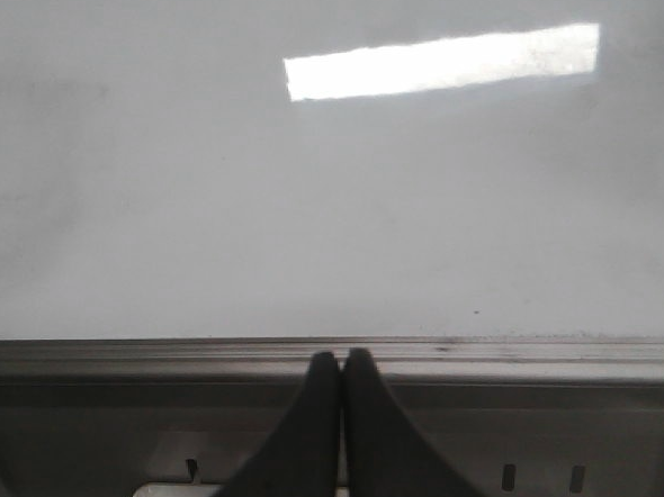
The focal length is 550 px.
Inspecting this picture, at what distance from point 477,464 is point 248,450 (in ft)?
0.455

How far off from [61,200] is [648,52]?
11.85 inches

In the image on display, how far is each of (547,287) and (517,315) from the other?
1.9cm

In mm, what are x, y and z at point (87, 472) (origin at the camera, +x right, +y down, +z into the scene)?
(-162, 148, 373)

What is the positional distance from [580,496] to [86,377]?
0.293 meters

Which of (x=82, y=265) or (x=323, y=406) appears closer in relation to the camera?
(x=323, y=406)

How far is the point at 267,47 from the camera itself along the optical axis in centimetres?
28.9

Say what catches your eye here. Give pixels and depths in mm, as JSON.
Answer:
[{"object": "rail", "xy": [540, 355], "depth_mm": 241}]

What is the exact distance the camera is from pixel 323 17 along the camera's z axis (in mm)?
288

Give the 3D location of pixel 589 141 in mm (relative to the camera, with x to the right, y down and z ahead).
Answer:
(120, -50, 257)

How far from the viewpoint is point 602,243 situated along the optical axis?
0.812 ft

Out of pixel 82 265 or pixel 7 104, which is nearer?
pixel 82 265

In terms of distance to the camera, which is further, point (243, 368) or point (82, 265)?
point (82, 265)

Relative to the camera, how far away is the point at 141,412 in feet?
0.971

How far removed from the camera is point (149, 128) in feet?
0.957

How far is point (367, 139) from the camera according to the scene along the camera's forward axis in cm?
27.2

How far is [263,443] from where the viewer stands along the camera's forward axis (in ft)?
0.260

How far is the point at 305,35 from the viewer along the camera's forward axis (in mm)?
287
